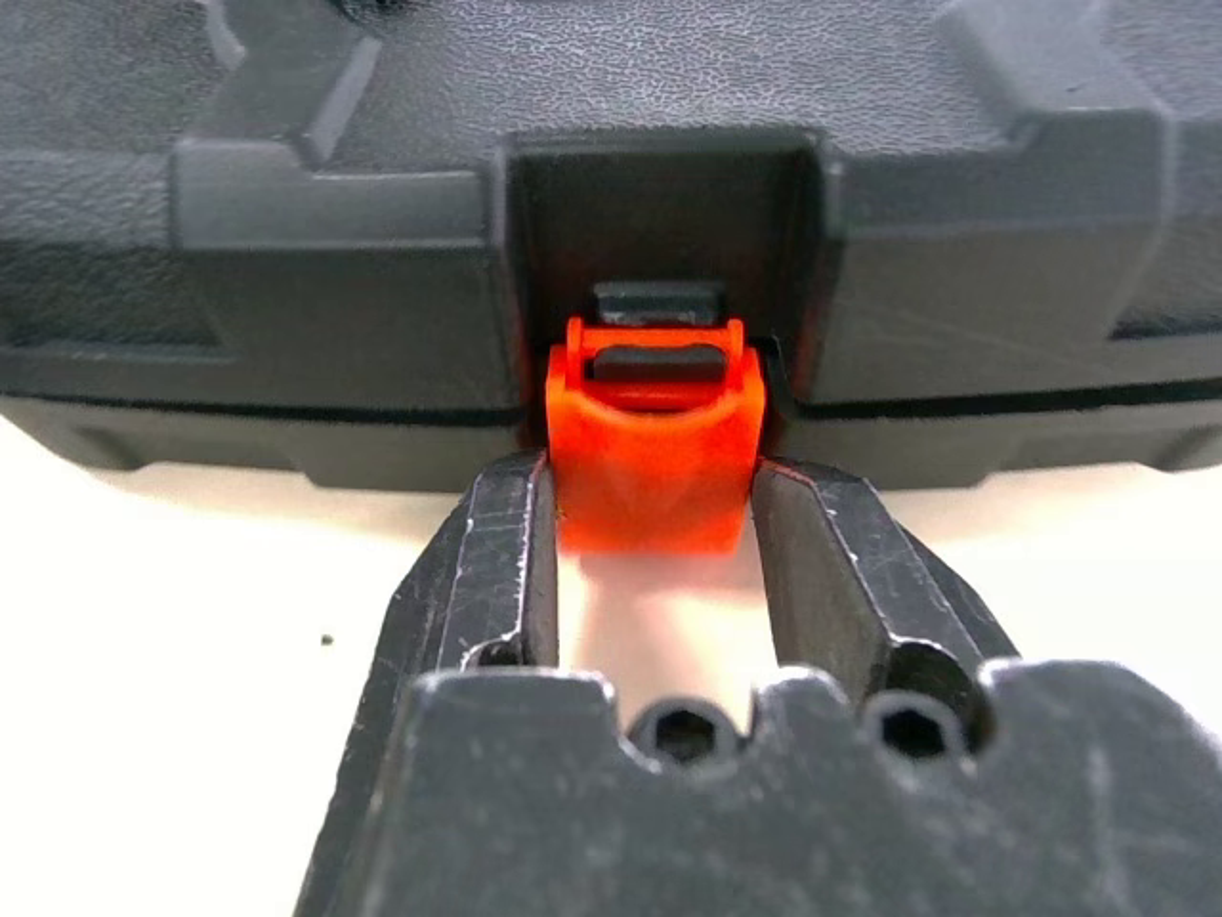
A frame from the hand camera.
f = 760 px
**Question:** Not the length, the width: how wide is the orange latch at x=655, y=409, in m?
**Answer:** 0.026 metres.

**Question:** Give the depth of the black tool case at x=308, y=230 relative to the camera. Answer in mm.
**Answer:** 78 millimetres.

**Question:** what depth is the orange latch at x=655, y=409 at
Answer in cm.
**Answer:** 9.5 centimetres.

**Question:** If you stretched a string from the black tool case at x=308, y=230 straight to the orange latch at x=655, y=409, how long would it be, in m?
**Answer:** 0.044 metres.

